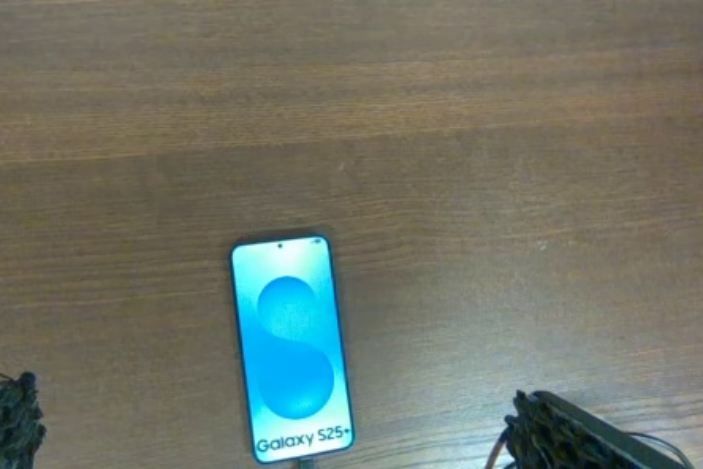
Compute the depth of the phone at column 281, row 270 in camera coordinates.
1: 0.17 m
2: 0.38 m
3: 0.82 m
4: 1.77 m
Answer:
2
